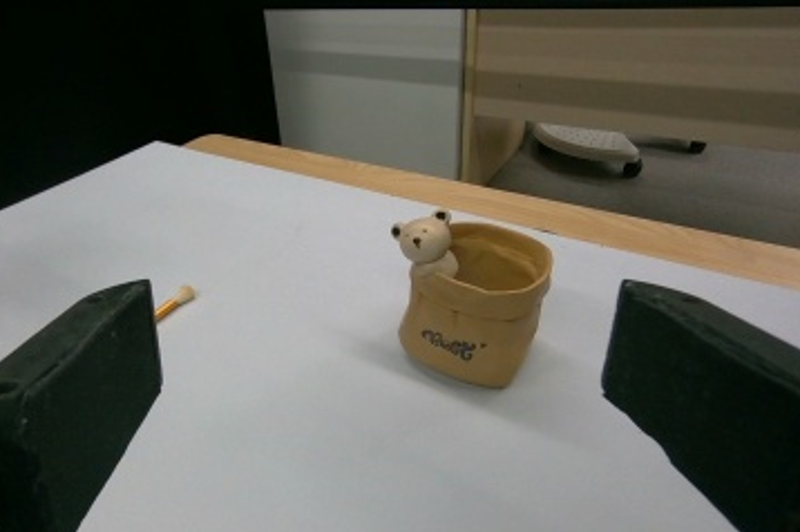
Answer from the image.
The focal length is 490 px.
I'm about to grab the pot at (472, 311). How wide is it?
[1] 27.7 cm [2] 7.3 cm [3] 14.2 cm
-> 2
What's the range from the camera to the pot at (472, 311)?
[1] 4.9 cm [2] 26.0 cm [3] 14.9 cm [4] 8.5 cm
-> 2
